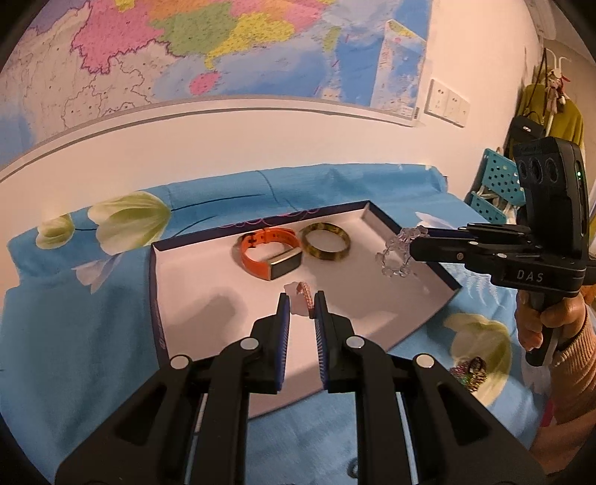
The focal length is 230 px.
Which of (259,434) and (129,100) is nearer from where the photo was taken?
(259,434)

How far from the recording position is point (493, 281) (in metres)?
0.106

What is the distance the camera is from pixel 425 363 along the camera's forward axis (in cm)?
6.3

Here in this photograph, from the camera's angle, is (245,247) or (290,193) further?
(290,193)

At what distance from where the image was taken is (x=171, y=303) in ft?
0.611

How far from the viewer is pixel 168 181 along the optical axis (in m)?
0.266

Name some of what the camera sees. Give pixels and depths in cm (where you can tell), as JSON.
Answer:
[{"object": "mottled green-brown bangle", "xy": [325, 242]}, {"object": "small ring", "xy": [352, 468]}, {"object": "pink cord bracelet", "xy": [306, 293]}, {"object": "orange smart band", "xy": [270, 253]}, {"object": "white floor", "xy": [209, 299], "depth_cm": 19.9}, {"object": "turquoise basket", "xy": [497, 190]}]

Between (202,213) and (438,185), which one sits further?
(438,185)

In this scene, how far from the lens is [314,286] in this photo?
230 millimetres

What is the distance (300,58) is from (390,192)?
32.1 cm

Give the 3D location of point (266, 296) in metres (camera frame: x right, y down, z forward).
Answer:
(-0.032, 0.053, 0.212)

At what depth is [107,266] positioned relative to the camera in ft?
0.648

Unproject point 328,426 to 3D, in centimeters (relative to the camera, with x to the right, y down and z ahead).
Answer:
(2.1, 13.8, 12.8)

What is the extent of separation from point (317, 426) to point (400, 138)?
504mm

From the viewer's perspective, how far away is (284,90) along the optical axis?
0.264 m

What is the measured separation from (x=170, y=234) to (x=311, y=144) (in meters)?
0.253

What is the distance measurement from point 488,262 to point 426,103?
455 mm

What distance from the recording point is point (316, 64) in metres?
0.254
